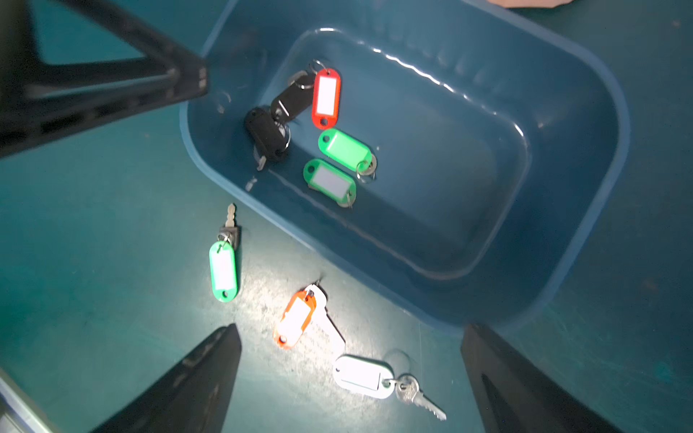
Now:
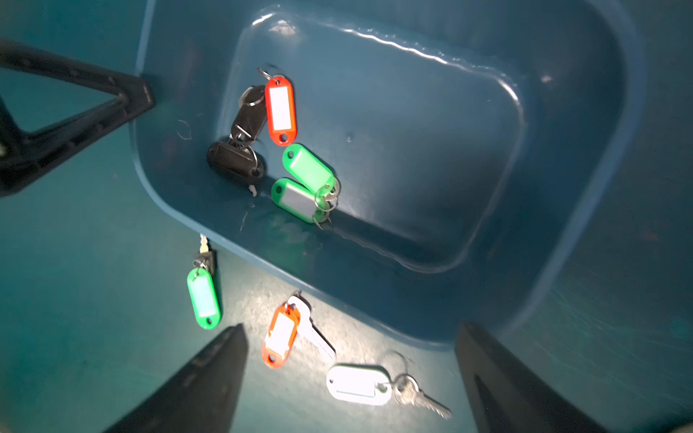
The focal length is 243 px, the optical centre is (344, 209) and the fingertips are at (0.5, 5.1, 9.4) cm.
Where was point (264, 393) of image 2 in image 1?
[270, 371]
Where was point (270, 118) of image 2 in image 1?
[315, 102]
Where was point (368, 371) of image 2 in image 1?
[374, 366]
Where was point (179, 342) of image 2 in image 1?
[191, 309]
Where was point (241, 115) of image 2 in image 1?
[286, 93]
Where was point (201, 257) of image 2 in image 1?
[226, 231]
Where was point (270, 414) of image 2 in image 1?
[273, 392]
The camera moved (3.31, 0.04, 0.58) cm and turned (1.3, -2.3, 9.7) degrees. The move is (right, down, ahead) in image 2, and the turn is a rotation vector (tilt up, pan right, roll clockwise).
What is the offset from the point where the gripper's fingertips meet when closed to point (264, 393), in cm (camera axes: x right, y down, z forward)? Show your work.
Match in image 1: (270, 371)
Lens distortion: small
Without the rotation = (270, 371) rotated by (-1.3, 2.3, -9.7) degrees = (308, 387)
Parallax in x = 308 - 264 = 44 px
Pixels from centre = 308 - 344 = -36 px
Depth = (focal length * move right - pixels from centre * move ahead) / parallax = (243 * 3.31 - (-36) * 0.58) / 44 = (804.33 - (-20.88)) / 44 = 825.21 / 44 = 18.8 cm
Right of the camera ~ -6.2 cm
Down from the camera ~ 13.3 cm
Offset = (right, down, depth) - fingertips = (-6.2, 13.3, 18.8) - (0.5, 5.1, 9.4) = (-6.7, 8.2, 9.4) cm
Would the fingertips close on that exact spot? no
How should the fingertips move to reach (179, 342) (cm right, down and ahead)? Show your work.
Match in image 1: (191, 309)
Lens distortion: small
Without the rotation = (191, 309) rotated by (-1.3, 2.3, -9.7) degrees = (222, 336)
Parallax in x = 222 - 179 = 43 px
Pixels from centre = 222 - 344 = -122 px
Depth = (focal length * move right - pixels from centre * move ahead) / parallax = (243 * 3.31 - (-122) * 0.58) / 43 = (804.33 - (-70.76)) / 43 = 875.09 / 43 = 20.4 cm
Right of the camera ~ -13.9 cm
Down from the camera ~ 10.5 cm
Offset = (right, down, depth) - fingertips = (-13.9, 10.5, 20.4) - (0.5, 5.1, 9.4) = (-14.4, 5.4, 11.0) cm
Would the fingertips close on that exact spot? no
